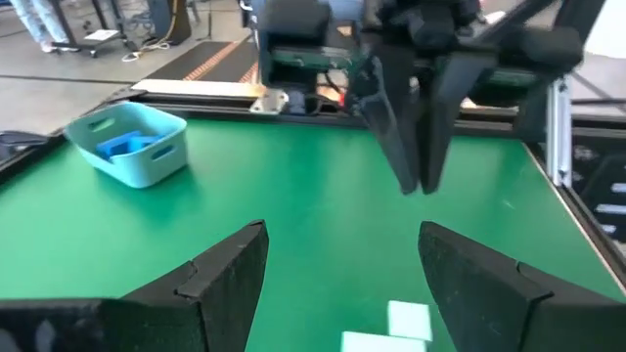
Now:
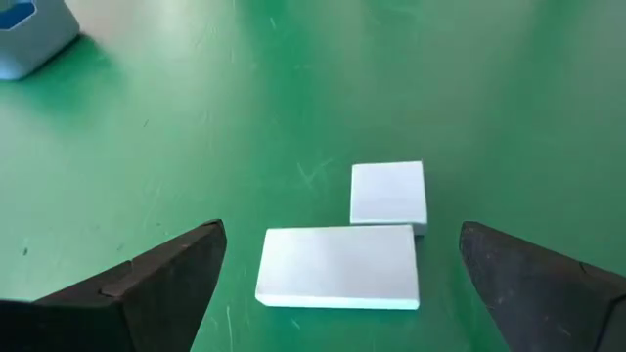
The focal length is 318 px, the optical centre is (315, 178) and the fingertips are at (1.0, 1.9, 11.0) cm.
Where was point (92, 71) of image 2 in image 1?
[186, 191]
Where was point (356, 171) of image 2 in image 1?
[391, 304]
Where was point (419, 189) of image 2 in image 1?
[427, 320]
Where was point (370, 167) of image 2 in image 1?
[399, 303]
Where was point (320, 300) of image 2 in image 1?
out of view
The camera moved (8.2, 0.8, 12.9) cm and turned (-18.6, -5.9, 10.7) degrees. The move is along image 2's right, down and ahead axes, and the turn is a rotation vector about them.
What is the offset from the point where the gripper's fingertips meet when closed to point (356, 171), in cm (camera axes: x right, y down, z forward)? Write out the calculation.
Match in image 1: (391, 304)
Lens distortion: small
Corrected for the turn = (391, 304) rotated by (18.6, 5.9, -10.7) degrees = (433, 179)
Disparity in x = 433 - 356 = 77 px
Pixels from centre = 433 - 315 = 118 px
Depth = (focal length × move right - pixels from centre × move ahead) / disparity = (318 × 8.2 - 118 × 12.9) / 77 = (2607.6 - 1522.2) / 77 = 1085.4 / 77 = 14.1 cm
Right of the camera = (x - centre x) × depth / focal length = (356 - 315) × 14.1 / 318 = 1.8 cm
Down from the camera = (y - centre y) × depth / focal length = (171 - 178) × 14.1 / 318 = -0.3 cm
From the fingertips = (right, down, depth) - fingertips = (1.8, -0.3, 14.1) - (1.0, 1.9, 11.0) = (0.8, -2.2, 3.1) cm
Between the fingers? no
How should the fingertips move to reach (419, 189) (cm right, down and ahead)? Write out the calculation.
Match in image 1: (427, 320)
Lens distortion: small
Corrected for the turn = (427, 320) rotated by (18.6, 5.9, -10.7) degrees = (470, 188)
Disparity in x = 470 - 419 = 51 px
Pixels from centre = 470 - 315 = 155 px
Depth = (focal length × move right - pixels from centre × move ahead) / disparity = (318 × 8.2 - 155 × 12.9) / 51 = (2607.6 - 1999.5) / 51 = 608.1 / 51 = 11.9 cm
Right of the camera = (x - centre x) × depth / focal length = (419 - 315) × 11.9 / 318 = 3.9 cm
Down from the camera = (y - centre y) × depth / focal length = (189 - 178) × 11.9 / 318 = 0.4 cm
From the fingertips = (right, down, depth) - fingertips = (3.9, 0.4, 11.9) - (1.0, 1.9, 11.0) = (2.9, -1.5, 0.9) cm
Between the fingers? no
